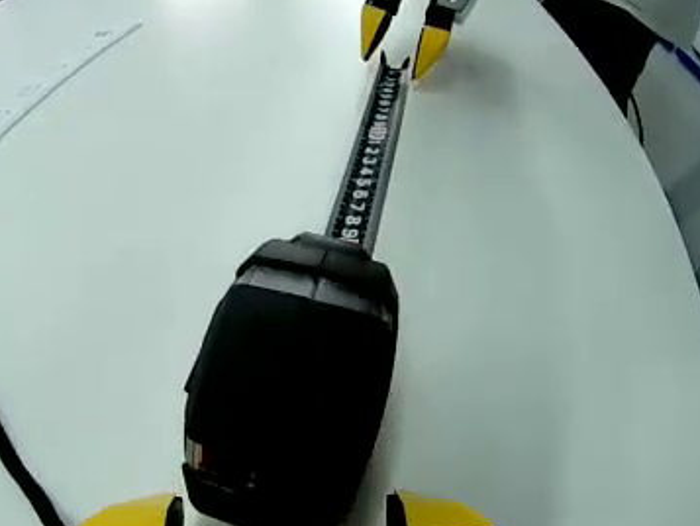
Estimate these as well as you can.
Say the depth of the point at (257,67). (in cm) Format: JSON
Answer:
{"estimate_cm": 31.9}
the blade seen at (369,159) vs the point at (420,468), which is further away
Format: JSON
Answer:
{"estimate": "blade seen at (369,159)"}
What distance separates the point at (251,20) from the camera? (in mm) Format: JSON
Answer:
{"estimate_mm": 392}
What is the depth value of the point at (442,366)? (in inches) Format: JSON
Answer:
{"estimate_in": 7.1}
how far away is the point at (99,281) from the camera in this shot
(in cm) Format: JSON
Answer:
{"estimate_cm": 17.9}
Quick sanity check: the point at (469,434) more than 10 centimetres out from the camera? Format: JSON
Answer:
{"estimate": true}
